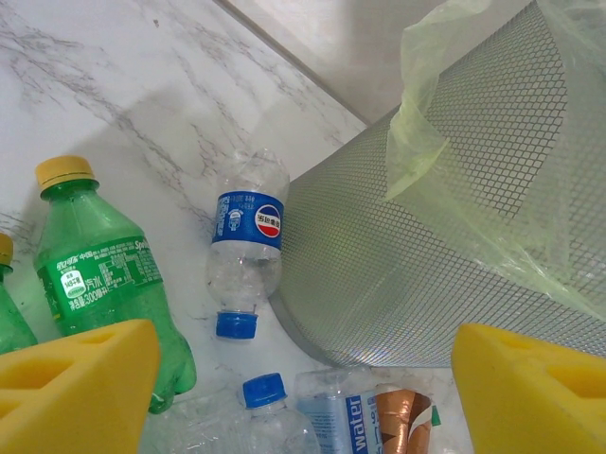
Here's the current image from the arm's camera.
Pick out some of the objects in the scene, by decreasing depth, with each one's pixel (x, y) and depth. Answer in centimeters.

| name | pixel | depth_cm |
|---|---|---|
| clear plastic bottle | [340, 404] | 28.9 |
| clear plastic bottle | [243, 268] | 28.8 |
| clear plastic bottle | [275, 428] | 27.2 |
| clear plastic bottle | [217, 423] | 27.2 |
| metal mesh trash can | [365, 281] | 26.2 |
| green plastic bottle | [96, 268] | 19.9 |
| translucent plastic bag | [543, 229] | 16.7 |

